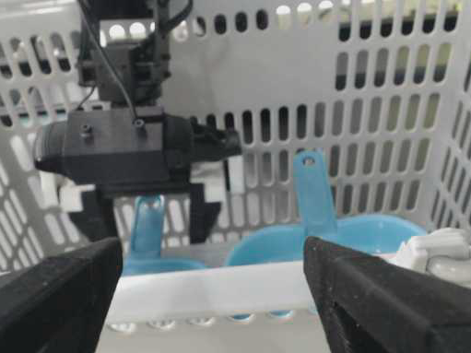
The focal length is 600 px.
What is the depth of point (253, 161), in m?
0.465
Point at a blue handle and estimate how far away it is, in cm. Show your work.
Pixel: (312, 184)
Edge pixels: (297, 196), (330, 190)
Apparent size = √((330 - 297)² + (196 - 190)²) = 34 px
True size ≈ 2.3 cm
Depth = focal length · true size / apparent size = 600 · 2.3 / 34 = 40.6 cm
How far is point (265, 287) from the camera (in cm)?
20.2
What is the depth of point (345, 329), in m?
0.133
